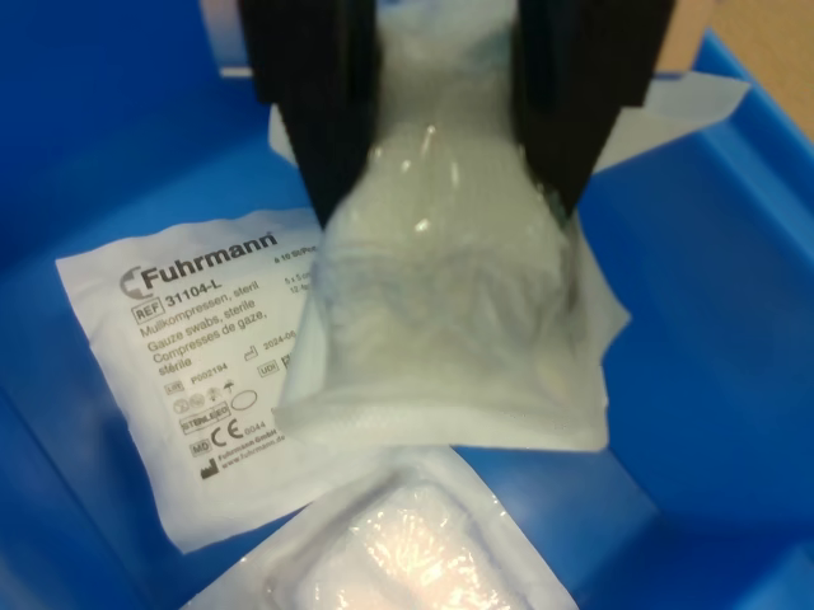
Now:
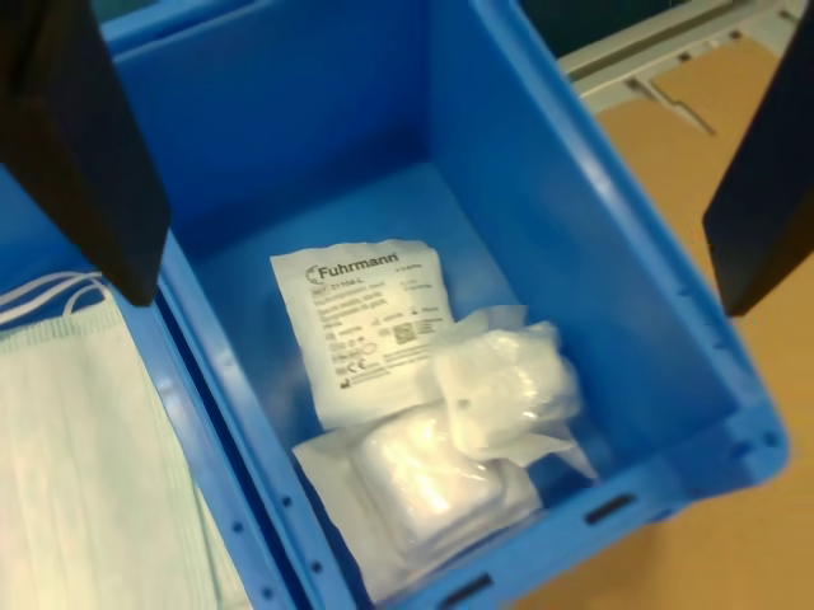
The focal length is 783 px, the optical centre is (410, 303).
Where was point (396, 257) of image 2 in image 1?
[272, 239]
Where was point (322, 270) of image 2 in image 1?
[148, 273]
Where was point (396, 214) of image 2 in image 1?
[263, 169]
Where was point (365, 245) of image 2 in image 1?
[218, 225]
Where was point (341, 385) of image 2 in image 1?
[202, 472]
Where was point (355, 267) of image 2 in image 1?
[206, 263]
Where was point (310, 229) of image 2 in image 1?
[129, 204]
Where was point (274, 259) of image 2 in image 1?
[62, 265]
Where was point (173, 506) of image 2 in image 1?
out of view
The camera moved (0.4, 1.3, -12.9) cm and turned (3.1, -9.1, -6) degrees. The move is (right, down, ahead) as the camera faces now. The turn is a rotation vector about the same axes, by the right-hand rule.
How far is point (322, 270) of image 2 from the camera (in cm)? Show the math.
In image 1: (148, 273)
Lens distortion: small
Corrected for the turn = (148, 273) rotated by (-3.1, 9.1, 6) degrees = (283, 296)
Disparity in x = 283 - 322 = -39 px
Pixels from centre = 283 - 410 = -127 px
Depth = (focal length × move right - pixels from centre × move ahead) / disparity = (783 × 0.4 - (-127) × (-12.9)) / (-39) = (313.2 - 1638.3) / (-39) = -1325.1 / (-39) = 34.0 cm
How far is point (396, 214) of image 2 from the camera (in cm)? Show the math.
In image 1: (263, 169)
Lens distortion: small
Corrected for the turn = (263, 169) rotated by (-3.1, 9.1, 6) degrees = (402, 206)
Disparity in y = 206 - 214 = -8 px, too small to triangulate
Depth ≈ 39.3 cm
